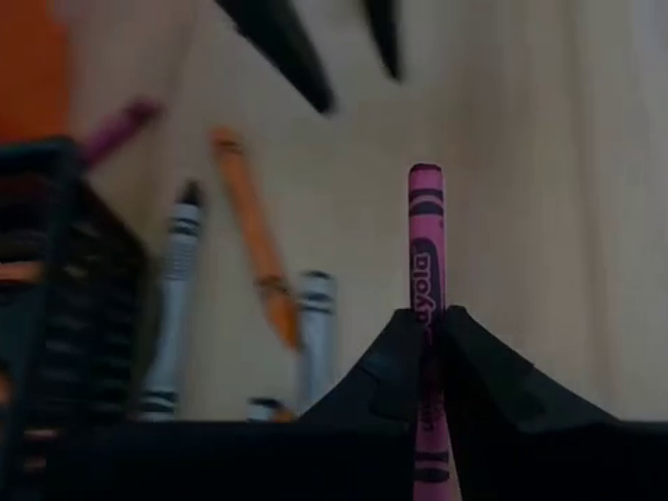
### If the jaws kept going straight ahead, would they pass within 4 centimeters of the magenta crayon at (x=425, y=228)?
yes

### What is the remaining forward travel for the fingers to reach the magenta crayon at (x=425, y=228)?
Something like 0.2 inches.

